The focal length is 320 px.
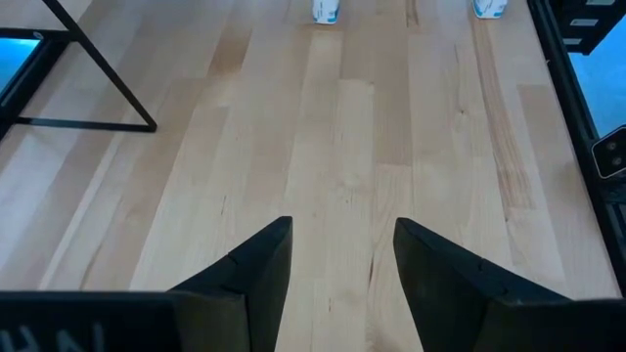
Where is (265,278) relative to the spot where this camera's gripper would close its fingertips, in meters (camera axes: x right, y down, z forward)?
(-0.022, 0.003, -0.038)

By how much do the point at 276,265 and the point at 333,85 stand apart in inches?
14.96

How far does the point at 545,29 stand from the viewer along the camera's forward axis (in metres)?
0.46

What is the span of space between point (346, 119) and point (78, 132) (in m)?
0.35

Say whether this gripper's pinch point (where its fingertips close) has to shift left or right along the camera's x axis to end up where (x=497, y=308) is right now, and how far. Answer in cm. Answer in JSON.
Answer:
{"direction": "right", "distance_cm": 2.0}

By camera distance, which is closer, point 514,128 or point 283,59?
point 514,128

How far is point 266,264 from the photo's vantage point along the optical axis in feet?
0.24

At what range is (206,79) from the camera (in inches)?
17.50

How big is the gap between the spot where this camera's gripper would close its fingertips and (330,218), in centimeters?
23.2

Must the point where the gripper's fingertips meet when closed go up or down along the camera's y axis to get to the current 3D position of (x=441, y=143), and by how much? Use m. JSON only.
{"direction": "up", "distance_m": 0.062}

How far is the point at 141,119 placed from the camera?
1.362 feet

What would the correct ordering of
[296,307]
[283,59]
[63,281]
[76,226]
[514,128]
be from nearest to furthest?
1. [296,307]
2. [63,281]
3. [76,226]
4. [514,128]
5. [283,59]

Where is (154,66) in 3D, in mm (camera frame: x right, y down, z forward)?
(-238, -165, 461)

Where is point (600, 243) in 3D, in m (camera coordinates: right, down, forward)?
(0.287, 0.066, 0.316)

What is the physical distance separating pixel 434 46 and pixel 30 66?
0.58 m

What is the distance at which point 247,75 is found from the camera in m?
0.45

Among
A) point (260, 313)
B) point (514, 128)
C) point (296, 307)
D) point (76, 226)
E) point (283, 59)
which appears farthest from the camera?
point (283, 59)

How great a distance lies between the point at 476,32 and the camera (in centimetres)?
46.7

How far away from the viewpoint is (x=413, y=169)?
0.36 metres

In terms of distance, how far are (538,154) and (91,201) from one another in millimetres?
523

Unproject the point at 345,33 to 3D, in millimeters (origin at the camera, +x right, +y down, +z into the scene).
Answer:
(45, -220, 477)

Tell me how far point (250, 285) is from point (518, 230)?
345 millimetres

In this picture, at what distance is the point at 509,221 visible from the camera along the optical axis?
33.0cm

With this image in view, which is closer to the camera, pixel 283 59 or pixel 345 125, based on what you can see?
pixel 345 125

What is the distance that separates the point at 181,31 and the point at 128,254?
35.3 centimetres

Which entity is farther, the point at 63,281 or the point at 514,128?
the point at 514,128

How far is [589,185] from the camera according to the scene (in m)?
0.35
